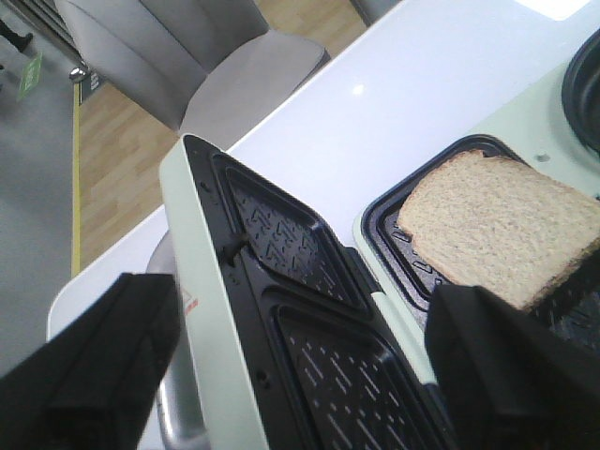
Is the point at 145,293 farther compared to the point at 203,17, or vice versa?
the point at 203,17

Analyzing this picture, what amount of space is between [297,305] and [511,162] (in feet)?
0.675

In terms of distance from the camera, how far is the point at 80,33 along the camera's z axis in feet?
4.008

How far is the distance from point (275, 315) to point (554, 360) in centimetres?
15.8

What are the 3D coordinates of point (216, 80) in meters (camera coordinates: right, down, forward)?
(-0.267, -0.391, 1.455)

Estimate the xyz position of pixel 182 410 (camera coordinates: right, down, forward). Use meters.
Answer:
(-0.054, 0.093, 0.210)

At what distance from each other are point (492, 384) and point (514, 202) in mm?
284

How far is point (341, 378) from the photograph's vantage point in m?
0.236

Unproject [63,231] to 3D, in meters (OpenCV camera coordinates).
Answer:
(-1.287, 0.146, 2.512)

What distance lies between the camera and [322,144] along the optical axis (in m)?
0.583

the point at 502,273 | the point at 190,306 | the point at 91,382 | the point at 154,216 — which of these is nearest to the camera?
the point at 91,382

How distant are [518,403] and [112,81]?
4.476 feet

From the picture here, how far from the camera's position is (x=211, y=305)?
199 mm

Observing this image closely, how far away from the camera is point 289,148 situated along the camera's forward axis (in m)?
0.614

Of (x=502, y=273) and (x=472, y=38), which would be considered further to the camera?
(x=472, y=38)

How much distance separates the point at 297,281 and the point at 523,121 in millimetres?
237

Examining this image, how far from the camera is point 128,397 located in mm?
77

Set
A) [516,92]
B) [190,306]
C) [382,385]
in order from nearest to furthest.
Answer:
[190,306], [382,385], [516,92]

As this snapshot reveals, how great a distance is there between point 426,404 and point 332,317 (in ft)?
0.261

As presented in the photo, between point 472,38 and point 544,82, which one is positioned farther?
point 472,38

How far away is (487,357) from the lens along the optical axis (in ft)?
0.272

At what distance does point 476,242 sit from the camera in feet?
1.092

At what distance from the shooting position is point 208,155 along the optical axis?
11.86 inches
